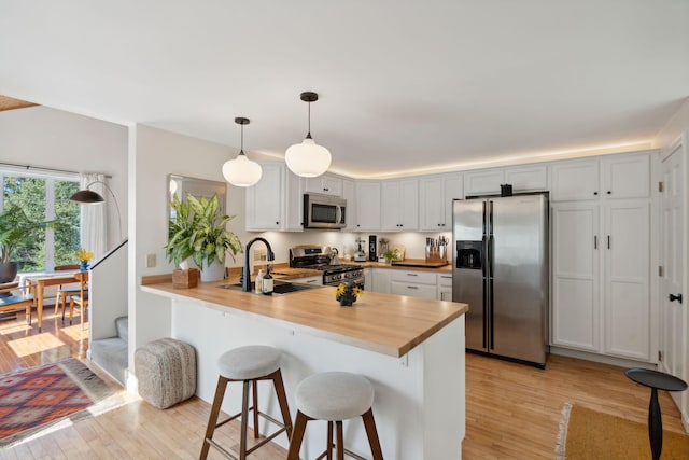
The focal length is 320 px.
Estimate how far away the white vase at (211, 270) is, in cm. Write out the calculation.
Opposite edges: (200, 270), (225, 270)
Real size ≈ 22.8 cm
Apparent size = 225 − 200 = 25 px
Distance from the camera = focal length × real size ÷ apparent size = 320 × 22.8 ÷ 25 = 291.8 cm
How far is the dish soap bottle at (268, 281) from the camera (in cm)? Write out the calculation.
Opposite edges: (267, 264), (267, 294)
Real size ≈ 21.9 cm
Apparent size = 294 − 264 = 30 px
Distance from the camera = focal length × real size ÷ apparent size = 320 × 21.9 ÷ 30 = 233.6 cm
